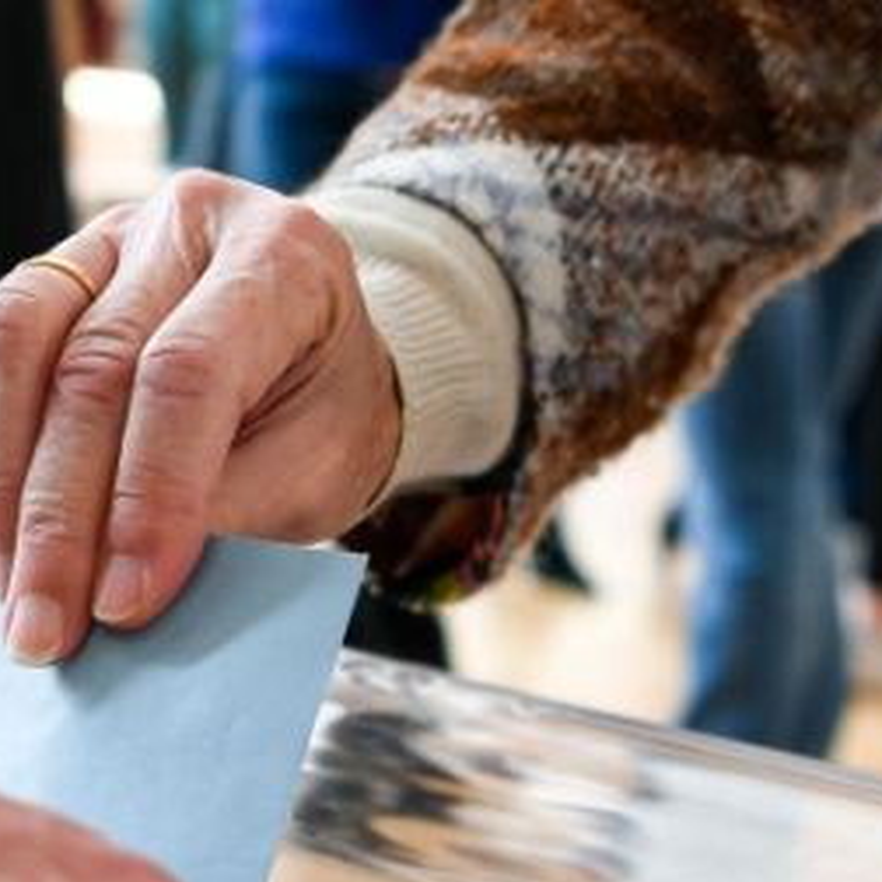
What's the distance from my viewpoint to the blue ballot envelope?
727 millimeters
